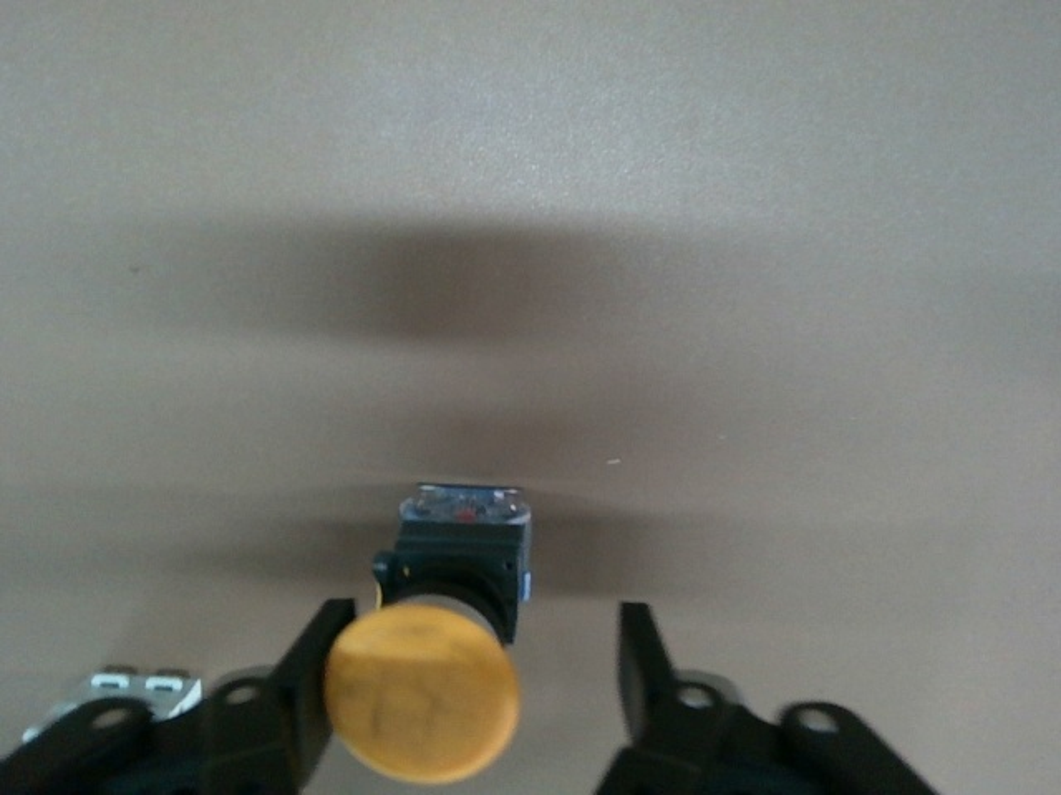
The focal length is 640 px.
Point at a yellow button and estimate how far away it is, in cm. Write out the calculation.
Location: (421, 686)
Edges: (325, 693), (518, 693)
Span in the image = 518 − 325 = 193 px
Real span ≈ 3.7 cm
Depth = focal length × real span ÷ span in the image = 640 × 3.7 ÷ 193 = 12.3 cm
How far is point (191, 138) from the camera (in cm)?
16.6
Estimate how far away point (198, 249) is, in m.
0.173
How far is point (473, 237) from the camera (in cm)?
17.4
